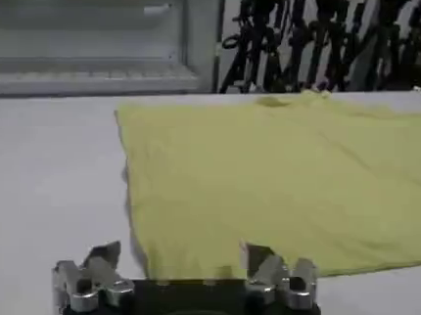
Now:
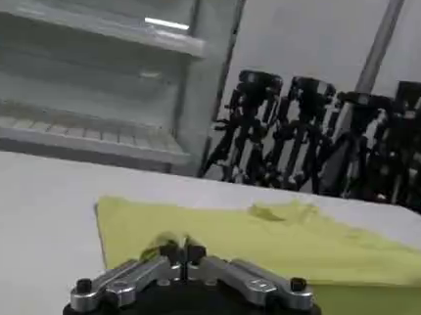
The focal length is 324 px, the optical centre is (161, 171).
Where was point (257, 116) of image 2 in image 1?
[270, 24]
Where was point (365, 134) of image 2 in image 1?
[397, 22]
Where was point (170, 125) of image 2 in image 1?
[179, 53]
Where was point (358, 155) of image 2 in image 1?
[390, 48]
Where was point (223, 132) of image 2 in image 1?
[236, 49]
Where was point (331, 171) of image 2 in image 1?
[359, 72]
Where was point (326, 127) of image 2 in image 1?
[351, 23]
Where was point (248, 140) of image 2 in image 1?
[262, 52]
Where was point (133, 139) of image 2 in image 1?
[142, 72]
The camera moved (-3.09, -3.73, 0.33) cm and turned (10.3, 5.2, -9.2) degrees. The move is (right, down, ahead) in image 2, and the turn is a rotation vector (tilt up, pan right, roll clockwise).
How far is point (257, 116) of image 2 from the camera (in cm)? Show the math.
Same point in image 1: (270, 24)
Lens distortion: small
Corrected for the turn = (270, 24) rotated by (-10.3, -5.2, 9.2) degrees = (249, 107)
Parallax in y = 107 - 116 = -9 px, too small to triangulate
Depth ~ 122.2 cm
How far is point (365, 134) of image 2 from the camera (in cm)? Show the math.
Same point in image 1: (397, 22)
Lens distortion: small
Corrected for the turn = (397, 22) rotated by (-10.3, -5.2, 9.2) degrees = (358, 126)
Parallax in y = 126 - 134 = -8 px, too small to triangulate
Depth ~ 144.4 cm
